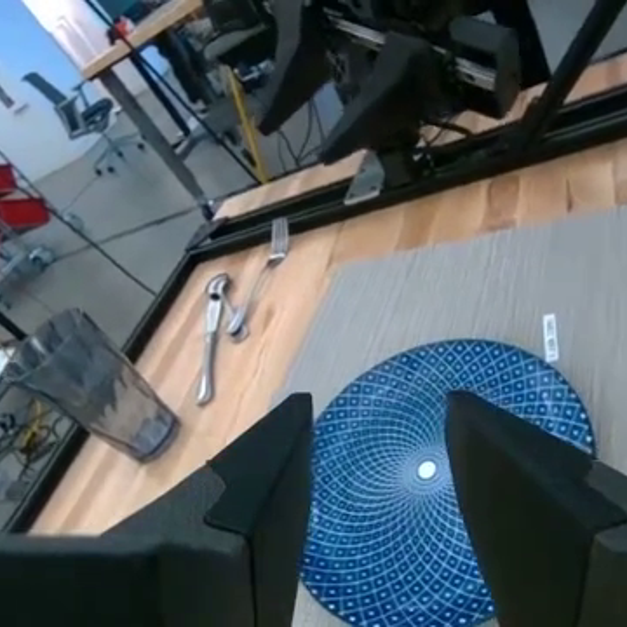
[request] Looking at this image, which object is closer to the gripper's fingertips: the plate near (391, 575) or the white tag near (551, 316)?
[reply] the plate
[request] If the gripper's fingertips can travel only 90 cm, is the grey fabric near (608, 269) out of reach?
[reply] no
